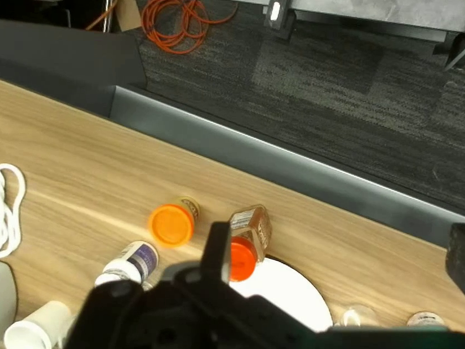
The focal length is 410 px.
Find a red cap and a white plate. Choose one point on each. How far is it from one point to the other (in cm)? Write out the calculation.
Red cap: pixel (243, 253), depth ~ 39.0 cm
White plate: pixel (275, 281), depth ~ 49.6 cm
Difference across the image ~ 6.3 cm
Depth difference = 49.6 - 39.0 = 10.6 cm
Distance = sqrt(difference across the image**2 + depth difference**2) = sqrt(6.3**2 + 10.6**2) = 12.3 cm
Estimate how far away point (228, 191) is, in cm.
49.4
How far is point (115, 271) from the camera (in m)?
0.461
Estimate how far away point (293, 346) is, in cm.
8.2
